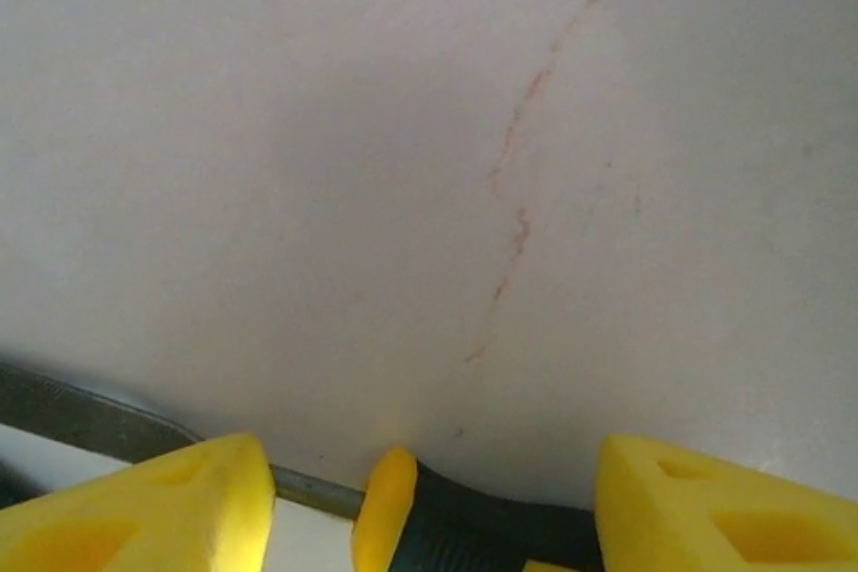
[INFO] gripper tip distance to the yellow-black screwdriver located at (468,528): 1.1 centimeters
